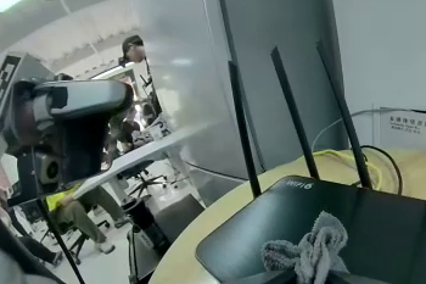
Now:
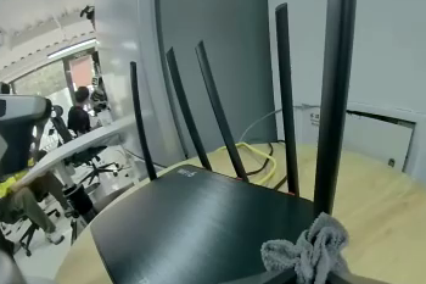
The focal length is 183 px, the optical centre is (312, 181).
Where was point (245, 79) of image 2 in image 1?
[309, 87]
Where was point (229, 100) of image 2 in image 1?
[297, 108]
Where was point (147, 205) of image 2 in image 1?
[274, 224]
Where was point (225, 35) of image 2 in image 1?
[289, 43]
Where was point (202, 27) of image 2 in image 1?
[269, 34]
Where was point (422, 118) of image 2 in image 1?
out of view
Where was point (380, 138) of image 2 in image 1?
out of view
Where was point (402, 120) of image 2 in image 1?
out of view
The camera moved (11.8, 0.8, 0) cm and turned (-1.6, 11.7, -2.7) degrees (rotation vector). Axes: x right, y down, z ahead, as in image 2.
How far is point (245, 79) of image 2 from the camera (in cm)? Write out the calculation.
Same point in image 1: (309, 87)
Lens distortion: too large to triangulate
Estimated depth ~ 55.9 cm
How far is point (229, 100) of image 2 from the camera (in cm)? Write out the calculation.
Same point in image 1: (297, 108)
Lens distortion: too large to triangulate
Estimated depth ~ 52.5 cm
